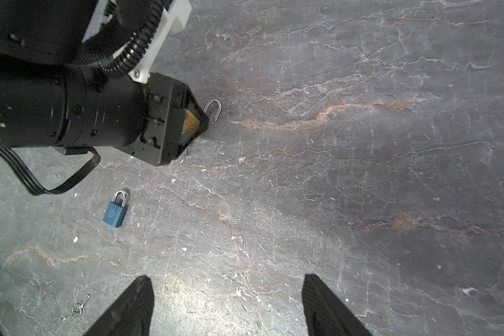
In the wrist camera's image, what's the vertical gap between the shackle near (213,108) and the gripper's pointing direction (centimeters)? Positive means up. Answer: +2.3
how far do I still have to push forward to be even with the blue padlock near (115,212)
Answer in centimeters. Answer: 16.4
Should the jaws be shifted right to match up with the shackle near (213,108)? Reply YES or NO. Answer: NO
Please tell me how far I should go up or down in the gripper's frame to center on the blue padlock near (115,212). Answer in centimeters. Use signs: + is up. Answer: -8.7
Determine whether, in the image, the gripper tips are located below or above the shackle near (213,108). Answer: below
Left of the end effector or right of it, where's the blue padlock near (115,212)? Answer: left
